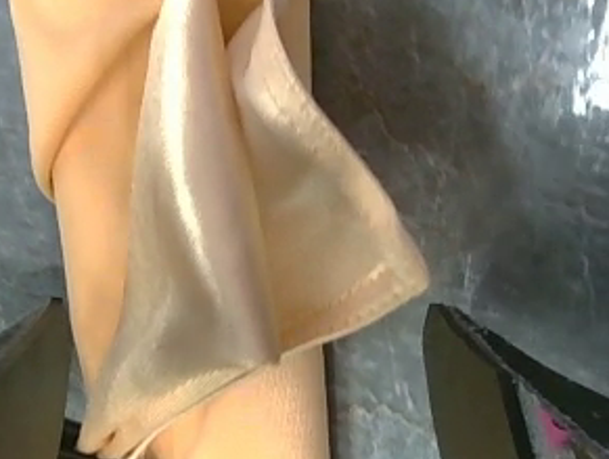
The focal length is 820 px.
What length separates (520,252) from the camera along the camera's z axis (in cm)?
14.8

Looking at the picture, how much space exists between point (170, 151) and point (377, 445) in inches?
3.33

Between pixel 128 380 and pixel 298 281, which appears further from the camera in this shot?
pixel 128 380

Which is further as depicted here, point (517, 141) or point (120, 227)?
point (120, 227)

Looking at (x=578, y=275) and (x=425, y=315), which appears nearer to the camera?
(x=578, y=275)

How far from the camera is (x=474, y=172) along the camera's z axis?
150 mm

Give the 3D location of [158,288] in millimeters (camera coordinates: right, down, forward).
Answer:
(-28, 11, 156)

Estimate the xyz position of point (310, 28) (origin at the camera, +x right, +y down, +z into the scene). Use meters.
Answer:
(0.001, -0.041, 0.165)

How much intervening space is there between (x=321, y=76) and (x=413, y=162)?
0.087 feet

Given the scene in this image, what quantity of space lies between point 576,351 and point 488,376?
1.59 inches

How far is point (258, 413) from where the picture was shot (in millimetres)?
189

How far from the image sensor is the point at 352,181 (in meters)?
0.14

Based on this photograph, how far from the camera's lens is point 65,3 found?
174 millimetres

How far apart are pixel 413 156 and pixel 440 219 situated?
0.01 meters

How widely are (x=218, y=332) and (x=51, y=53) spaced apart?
79mm

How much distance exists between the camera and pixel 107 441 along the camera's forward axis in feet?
0.69

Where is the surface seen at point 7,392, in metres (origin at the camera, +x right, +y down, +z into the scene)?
(-0.041, 0.022, 0.110)

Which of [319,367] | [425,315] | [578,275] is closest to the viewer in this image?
[578,275]

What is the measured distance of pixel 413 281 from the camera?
145mm

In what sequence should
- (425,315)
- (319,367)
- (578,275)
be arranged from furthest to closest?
(319,367) > (425,315) > (578,275)

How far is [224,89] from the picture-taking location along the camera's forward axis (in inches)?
5.65

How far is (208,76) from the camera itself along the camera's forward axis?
14.2 cm

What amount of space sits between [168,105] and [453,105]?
5.1 cm
